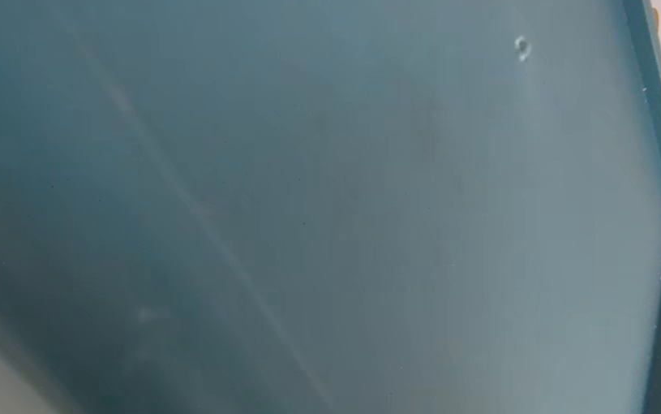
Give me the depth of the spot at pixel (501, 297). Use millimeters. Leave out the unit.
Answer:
102
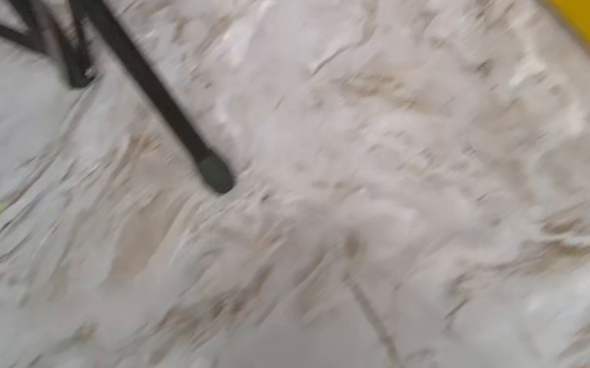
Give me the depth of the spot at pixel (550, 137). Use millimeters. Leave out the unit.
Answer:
283
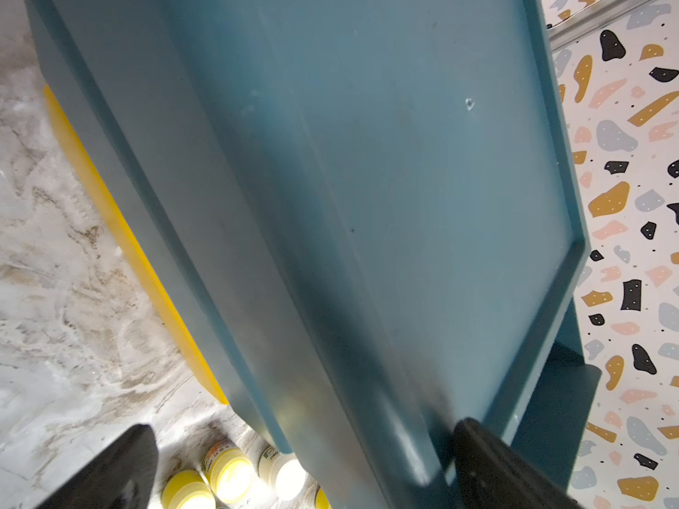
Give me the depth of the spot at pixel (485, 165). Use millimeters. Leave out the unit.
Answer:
122
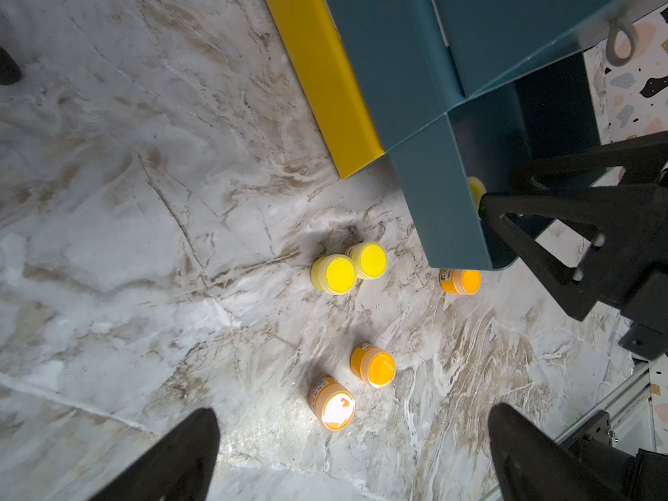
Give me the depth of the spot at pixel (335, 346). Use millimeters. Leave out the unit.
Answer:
274
